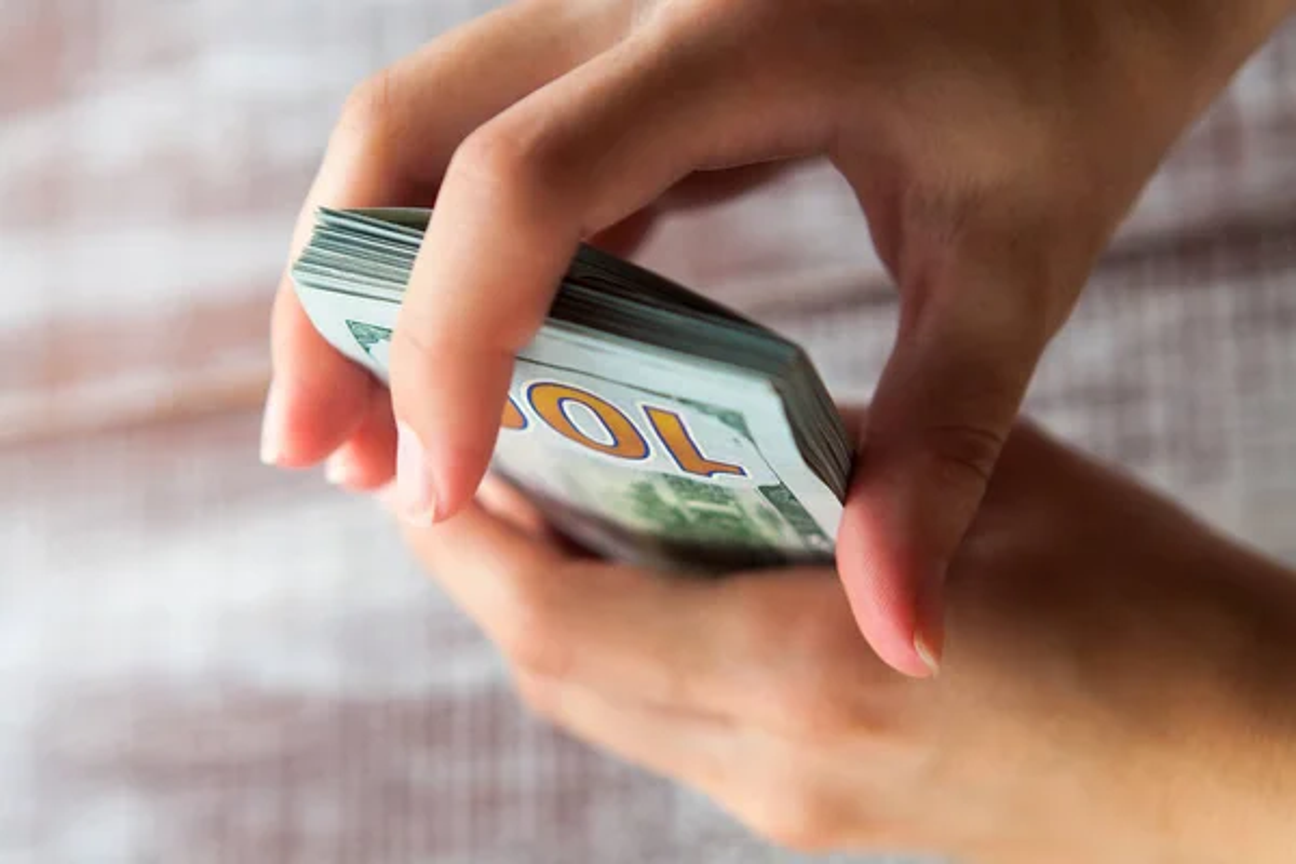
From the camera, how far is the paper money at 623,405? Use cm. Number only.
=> 21.4
